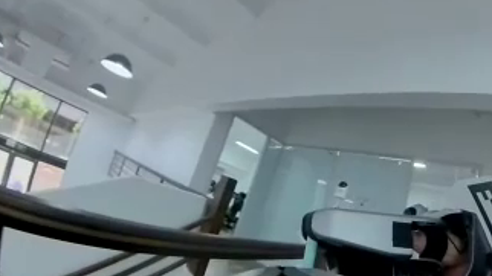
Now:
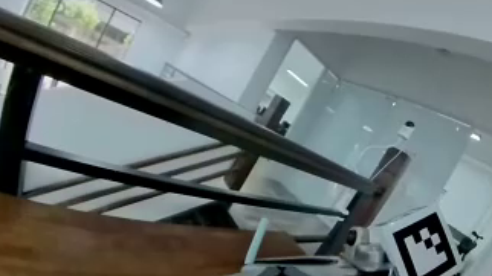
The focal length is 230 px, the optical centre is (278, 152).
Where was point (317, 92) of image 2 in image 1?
[265, 159]
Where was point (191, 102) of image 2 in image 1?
[125, 230]
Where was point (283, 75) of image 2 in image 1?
[231, 147]
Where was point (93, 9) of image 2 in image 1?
[40, 100]
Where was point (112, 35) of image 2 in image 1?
[61, 125]
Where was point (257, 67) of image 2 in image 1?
[203, 148]
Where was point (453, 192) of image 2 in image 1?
hidden
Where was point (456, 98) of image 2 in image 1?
[391, 139]
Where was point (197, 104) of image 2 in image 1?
[130, 230]
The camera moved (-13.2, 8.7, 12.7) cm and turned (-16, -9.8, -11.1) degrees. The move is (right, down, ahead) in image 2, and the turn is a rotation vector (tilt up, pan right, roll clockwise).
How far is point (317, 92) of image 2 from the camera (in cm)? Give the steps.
Same point in image 1: (265, 159)
Lens distortion: small
Corrected for the turn = (265, 159) rotated by (16, 9.8, 11.1) degrees = (310, 95)
Parallax in x = 310 - 317 = -7 px, too small to triangulate
Depth by eye: about 413.8 cm
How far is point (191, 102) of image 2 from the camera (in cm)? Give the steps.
Same point in image 1: (125, 230)
Lens distortion: too large to triangulate
Depth by eye: about 49.6 cm
